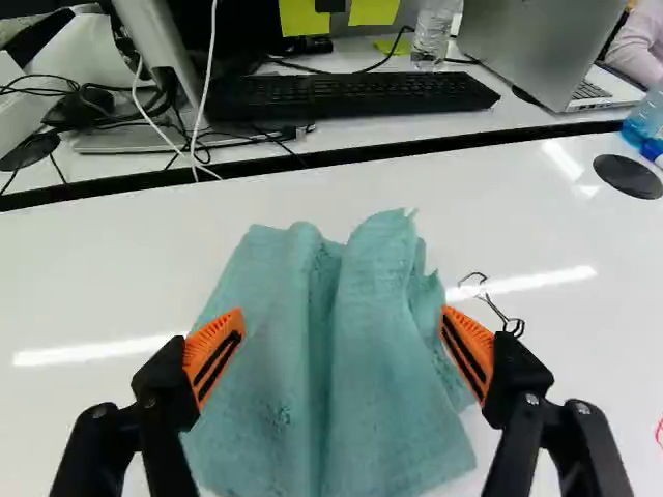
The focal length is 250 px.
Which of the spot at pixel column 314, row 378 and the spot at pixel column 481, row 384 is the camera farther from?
the spot at pixel column 314, row 378

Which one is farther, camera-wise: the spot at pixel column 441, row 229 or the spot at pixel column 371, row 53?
the spot at pixel column 371, row 53

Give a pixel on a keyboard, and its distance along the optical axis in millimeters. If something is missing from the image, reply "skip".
column 352, row 94, 371 mm

